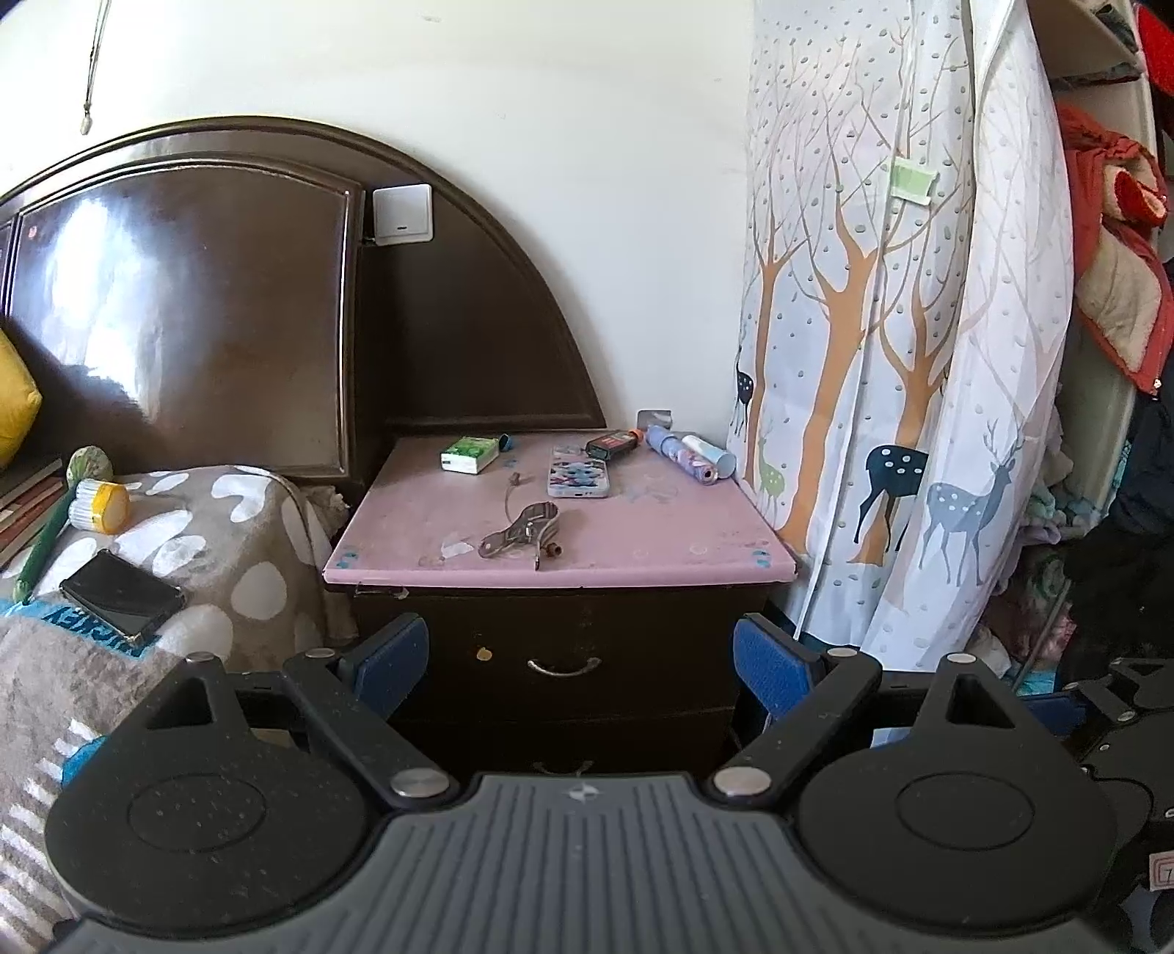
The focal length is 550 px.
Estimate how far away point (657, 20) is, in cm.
58.6
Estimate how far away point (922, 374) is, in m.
0.430
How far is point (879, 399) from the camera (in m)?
0.457
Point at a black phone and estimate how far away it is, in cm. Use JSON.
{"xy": [119, 593], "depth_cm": 37.4}
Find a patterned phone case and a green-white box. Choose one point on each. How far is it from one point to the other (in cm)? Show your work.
Patterned phone case: at (579, 470), depth: about 70.3 cm
Green-white box: at (469, 455), depth: about 70.5 cm
Offset across the image: about 14.4 cm
Depth offset = 70.5 - 70.3 = 0.2 cm
Straight-line distance = sqrt(offset across the image^2 + depth offset^2) = sqrt(14.4^2 + 0.2^2) = 14.4 cm
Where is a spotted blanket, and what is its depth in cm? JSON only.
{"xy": [219, 544], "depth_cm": 47.6}
